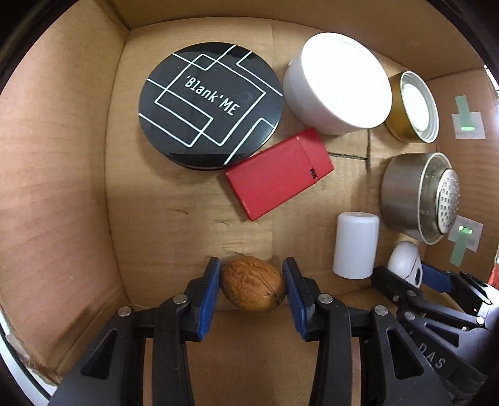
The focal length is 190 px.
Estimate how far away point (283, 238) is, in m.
0.118
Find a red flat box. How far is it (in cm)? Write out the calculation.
Position in the image: (278, 173)
Edges: (268, 148), (294, 196)
Span in pixels = sqrt((294 - 268)**2 + (196 - 148)**2) = 55 px
Real span ~ 2.9 cm
Depth = focal length * real span / span in pixels = 190 * 2.9 / 55 = 10.0 cm
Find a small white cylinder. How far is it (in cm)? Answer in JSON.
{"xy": [356, 245], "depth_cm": 10.2}
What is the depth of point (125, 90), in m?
0.085
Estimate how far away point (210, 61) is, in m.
0.065
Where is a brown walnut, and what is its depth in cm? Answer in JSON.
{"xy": [252, 287], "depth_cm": 9.4}
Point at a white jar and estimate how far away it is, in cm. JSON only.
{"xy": [339, 84], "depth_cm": 6.8}
